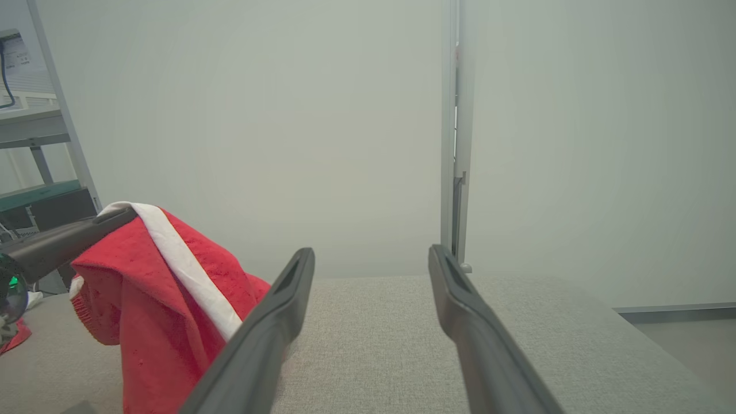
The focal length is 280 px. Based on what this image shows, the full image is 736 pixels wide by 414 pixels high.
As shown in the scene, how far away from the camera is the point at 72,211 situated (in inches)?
50.34

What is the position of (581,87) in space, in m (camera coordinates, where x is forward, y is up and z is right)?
(0.599, 0.308, 0.461)

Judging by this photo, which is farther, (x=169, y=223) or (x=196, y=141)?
(x=196, y=141)

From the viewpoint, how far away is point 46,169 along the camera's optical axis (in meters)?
1.40

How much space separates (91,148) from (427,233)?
0.90 metres

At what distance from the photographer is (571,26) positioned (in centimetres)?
56.2

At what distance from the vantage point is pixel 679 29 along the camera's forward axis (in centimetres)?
53.8

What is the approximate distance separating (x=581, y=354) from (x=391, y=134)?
54.4cm

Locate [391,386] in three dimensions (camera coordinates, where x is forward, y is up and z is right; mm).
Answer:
(270, -149, 22)

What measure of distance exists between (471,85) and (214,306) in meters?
0.66

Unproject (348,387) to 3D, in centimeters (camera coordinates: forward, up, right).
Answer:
(27.1, -15.1, -1.8)

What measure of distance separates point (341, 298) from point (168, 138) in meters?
0.61

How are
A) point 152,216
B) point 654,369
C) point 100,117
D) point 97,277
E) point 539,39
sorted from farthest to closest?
point 100,117
point 539,39
point 654,369
point 152,216
point 97,277

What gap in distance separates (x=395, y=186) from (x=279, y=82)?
0.36 metres

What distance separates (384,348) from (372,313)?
0.07 metres

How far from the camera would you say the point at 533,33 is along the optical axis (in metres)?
0.58

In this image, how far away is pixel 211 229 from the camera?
0.76 metres

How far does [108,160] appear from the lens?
71.6 centimetres

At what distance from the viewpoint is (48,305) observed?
1.557 ft

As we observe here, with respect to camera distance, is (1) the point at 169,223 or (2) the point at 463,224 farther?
(2) the point at 463,224

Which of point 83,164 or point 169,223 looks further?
point 83,164

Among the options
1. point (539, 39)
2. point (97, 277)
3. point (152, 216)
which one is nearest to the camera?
point (97, 277)

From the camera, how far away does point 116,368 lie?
30.7 centimetres
